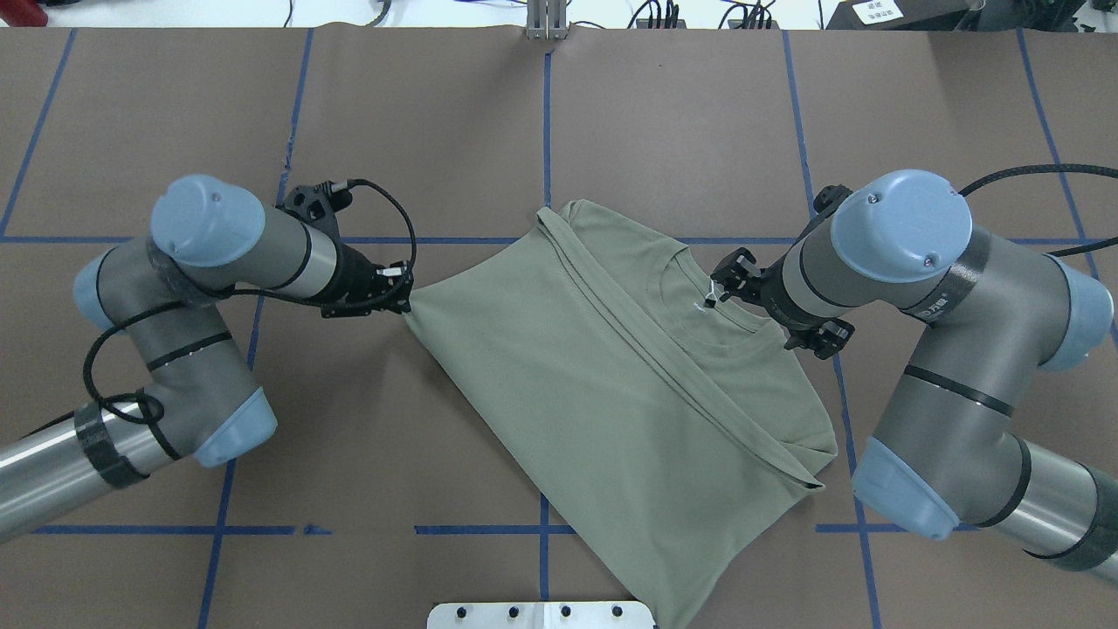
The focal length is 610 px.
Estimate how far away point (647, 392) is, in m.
0.81
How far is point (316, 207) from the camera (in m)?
0.67
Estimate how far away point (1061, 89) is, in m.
1.01
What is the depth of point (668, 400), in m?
0.81
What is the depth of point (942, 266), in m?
0.41
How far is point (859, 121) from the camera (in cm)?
98.0
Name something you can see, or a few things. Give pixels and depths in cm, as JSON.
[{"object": "red cylindrical bottle", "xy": [16, 13], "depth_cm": 111.9}, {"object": "aluminium frame post", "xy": [546, 19], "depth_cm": 98.9}]
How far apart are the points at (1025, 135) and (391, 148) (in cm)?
100.8
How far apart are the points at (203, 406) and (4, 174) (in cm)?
71.7
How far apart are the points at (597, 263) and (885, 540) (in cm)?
51.2
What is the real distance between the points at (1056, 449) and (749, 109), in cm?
63.9
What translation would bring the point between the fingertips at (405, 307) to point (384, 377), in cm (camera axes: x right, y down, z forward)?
-3.3, 9.4, 1.8
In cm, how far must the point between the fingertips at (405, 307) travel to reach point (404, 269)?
10.7
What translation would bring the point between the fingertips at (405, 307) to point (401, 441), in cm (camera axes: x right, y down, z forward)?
-0.2, 17.4, -1.2
